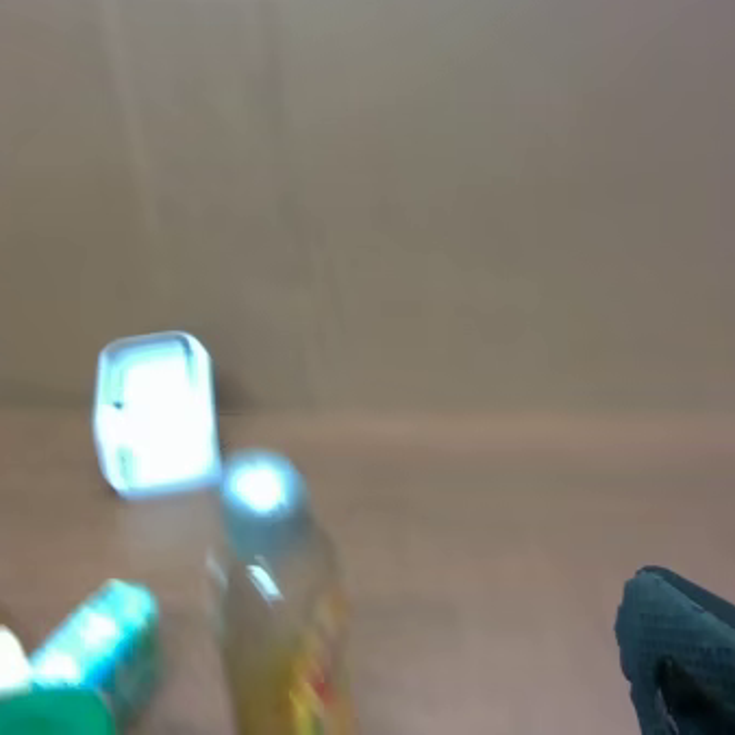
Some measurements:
Would someone who claims the green-lidded container at pixel (68, 703) lies left of the image centre be mistaken?
[A] no [B] yes
[A] no
Where should a highlight box go to cover the green-lidded container at pixel (68, 703), left or right?
[A] left [B] right
[A] left
